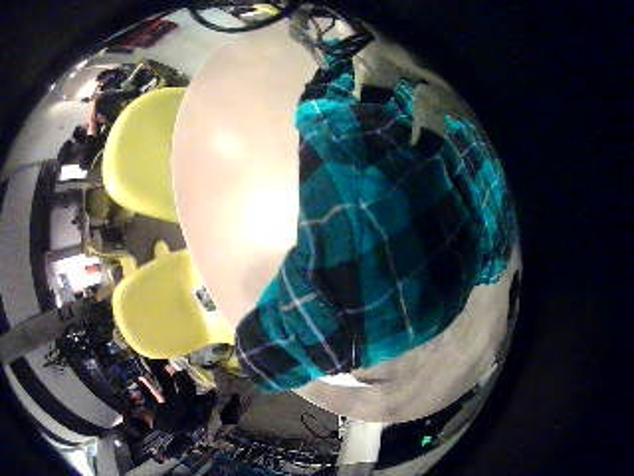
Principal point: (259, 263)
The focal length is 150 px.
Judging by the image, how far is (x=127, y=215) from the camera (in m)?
1.774

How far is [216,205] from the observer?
0.518 ft

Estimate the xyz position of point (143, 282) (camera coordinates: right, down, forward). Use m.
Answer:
(-0.459, 0.075, 0.500)

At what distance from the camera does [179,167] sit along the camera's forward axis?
174mm

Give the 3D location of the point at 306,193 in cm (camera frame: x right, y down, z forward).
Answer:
(2.3, -3.4, 6.6)

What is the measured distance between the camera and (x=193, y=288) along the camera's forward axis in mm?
703

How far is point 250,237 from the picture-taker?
14.7 cm

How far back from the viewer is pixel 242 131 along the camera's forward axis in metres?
0.124

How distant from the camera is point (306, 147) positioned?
2.50 inches

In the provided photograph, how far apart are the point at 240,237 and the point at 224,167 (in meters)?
0.081

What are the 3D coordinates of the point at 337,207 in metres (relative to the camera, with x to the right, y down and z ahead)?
(0.034, -0.024, 0.056)

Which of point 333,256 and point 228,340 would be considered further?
point 228,340

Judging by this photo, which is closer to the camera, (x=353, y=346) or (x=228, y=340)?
(x=353, y=346)

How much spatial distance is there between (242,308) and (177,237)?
5.084ft

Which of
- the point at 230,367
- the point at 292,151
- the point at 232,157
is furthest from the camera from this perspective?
the point at 230,367

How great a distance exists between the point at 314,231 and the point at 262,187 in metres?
0.092

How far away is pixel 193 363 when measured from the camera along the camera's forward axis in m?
1.015

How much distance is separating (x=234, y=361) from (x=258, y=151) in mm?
1580

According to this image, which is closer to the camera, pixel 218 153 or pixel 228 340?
pixel 218 153

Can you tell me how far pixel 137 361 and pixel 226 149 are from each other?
66.01 inches

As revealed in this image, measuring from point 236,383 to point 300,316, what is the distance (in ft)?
5.655

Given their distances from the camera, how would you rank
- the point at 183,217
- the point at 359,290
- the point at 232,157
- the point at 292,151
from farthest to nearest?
1. the point at 183,217
2. the point at 232,157
3. the point at 292,151
4. the point at 359,290

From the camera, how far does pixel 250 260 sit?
153 millimetres
